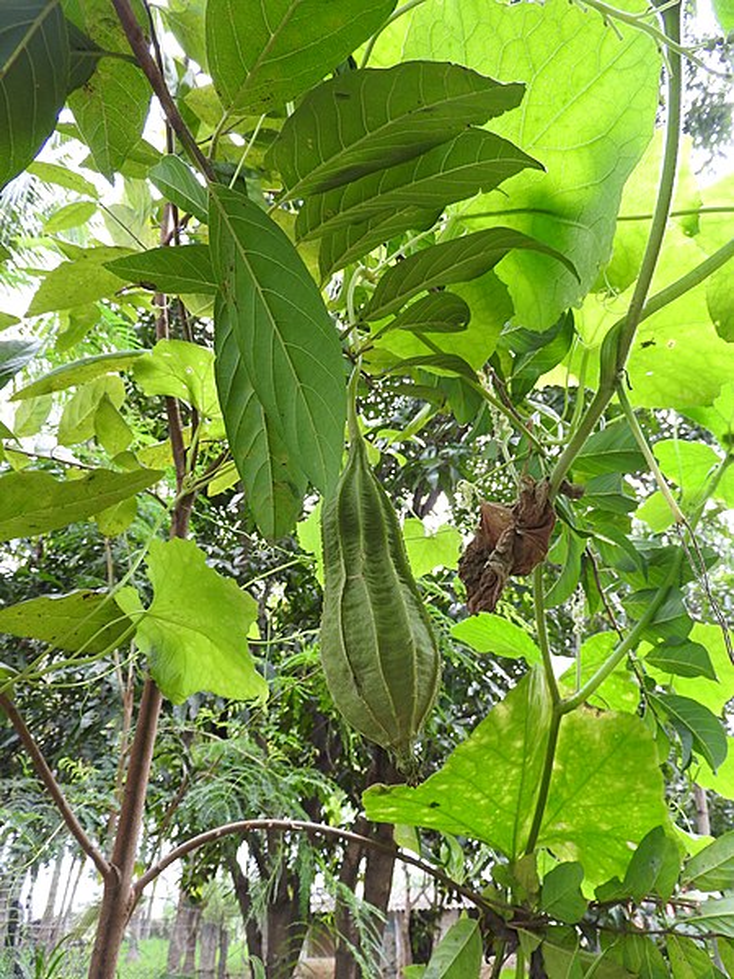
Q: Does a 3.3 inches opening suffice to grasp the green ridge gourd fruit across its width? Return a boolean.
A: true
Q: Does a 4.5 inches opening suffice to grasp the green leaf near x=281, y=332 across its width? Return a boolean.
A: true
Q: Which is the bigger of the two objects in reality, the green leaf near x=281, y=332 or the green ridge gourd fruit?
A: green ridge gourd fruit
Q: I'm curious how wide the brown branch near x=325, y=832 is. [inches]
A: 0.3
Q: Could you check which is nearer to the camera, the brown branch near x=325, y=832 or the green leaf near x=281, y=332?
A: green leaf
